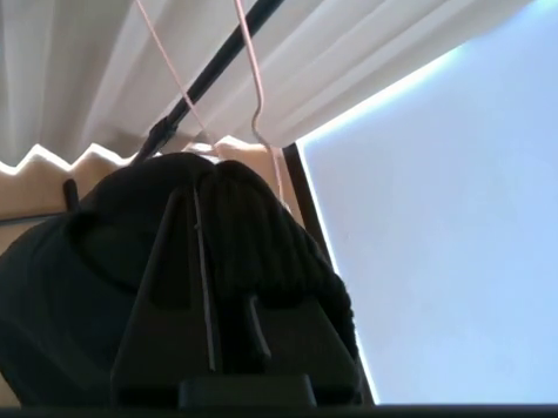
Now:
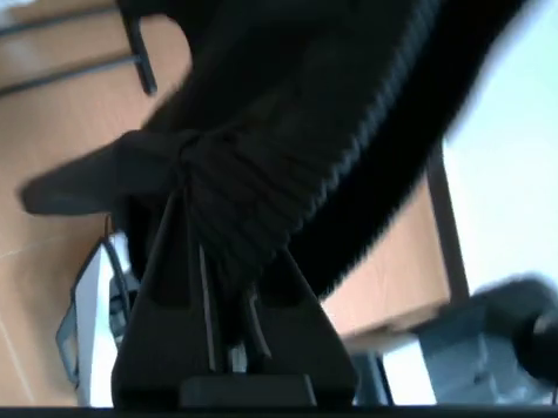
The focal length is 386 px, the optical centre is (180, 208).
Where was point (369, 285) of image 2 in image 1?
out of view
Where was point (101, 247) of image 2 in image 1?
out of view
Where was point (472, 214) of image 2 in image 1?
out of view
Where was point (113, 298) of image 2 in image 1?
out of view
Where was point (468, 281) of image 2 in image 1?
out of view
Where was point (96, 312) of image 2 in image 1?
out of view
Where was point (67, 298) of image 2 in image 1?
out of view
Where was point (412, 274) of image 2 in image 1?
out of view
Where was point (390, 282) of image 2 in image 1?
out of view
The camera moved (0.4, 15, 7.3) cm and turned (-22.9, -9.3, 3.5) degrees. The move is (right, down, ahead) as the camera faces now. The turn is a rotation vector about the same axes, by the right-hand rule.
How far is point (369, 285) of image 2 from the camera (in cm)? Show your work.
Match in image 1: out of view, so can't triangulate
Depth ~ 148.5 cm
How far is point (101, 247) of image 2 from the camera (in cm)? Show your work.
Match in image 1: out of view, so can't triangulate
Depth ~ 97.6 cm
